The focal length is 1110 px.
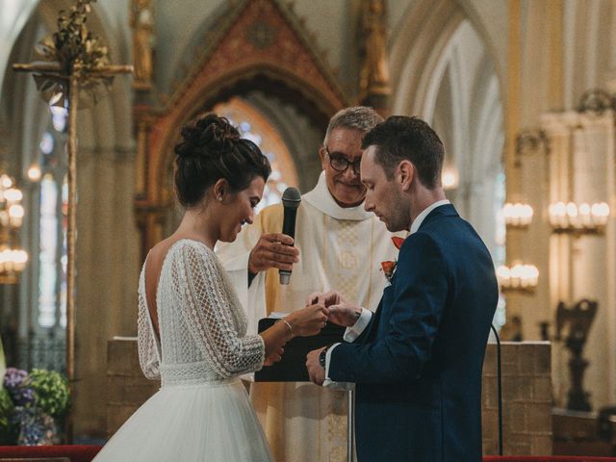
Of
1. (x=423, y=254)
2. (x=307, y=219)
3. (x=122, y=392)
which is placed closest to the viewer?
(x=423, y=254)

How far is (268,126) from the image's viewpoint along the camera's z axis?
77.5 feet

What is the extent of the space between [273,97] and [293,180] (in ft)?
23.1

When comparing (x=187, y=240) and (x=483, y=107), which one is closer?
(x=187, y=240)

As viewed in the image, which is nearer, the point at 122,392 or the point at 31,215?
the point at 122,392

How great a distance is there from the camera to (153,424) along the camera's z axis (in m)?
3.47

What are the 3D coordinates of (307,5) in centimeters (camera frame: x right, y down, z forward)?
(-1, -341, 1678)

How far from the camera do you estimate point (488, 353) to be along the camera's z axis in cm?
630

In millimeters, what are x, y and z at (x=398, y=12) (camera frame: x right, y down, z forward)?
(1373, -3290, 16766)

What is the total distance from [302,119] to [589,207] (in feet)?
33.5

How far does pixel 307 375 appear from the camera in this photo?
4.19 metres

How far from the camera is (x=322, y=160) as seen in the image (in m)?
4.64

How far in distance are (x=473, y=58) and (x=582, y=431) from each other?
1084 cm

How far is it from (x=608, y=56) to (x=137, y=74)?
637cm

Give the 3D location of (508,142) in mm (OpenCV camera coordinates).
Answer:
(2829, -1241, 15656)

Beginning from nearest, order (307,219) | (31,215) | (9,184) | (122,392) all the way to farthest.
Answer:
(307,219), (122,392), (9,184), (31,215)

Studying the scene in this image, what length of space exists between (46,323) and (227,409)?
18649 millimetres

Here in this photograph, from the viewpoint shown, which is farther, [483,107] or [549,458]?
[483,107]

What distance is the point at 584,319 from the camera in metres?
14.0

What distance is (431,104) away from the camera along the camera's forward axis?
17.5m

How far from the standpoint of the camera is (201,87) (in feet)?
50.1

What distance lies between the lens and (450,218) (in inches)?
132

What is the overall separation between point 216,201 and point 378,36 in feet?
39.7
